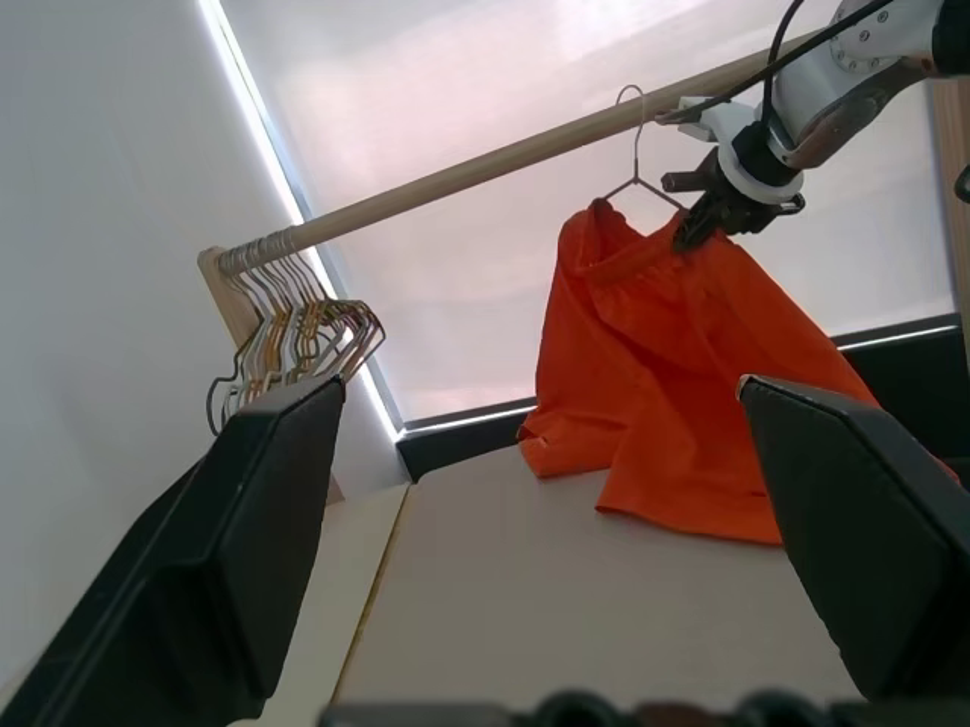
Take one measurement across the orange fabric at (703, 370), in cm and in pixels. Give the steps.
True size ≈ 24.2 cm
Edge pixels: (663, 524), (737, 246)
Size in the image = sqrt((737 - 663)^2 + (524 - 246)^2) = 288 px
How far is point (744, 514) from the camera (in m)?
0.43
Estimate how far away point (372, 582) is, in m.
0.54
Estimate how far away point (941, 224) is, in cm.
120.1
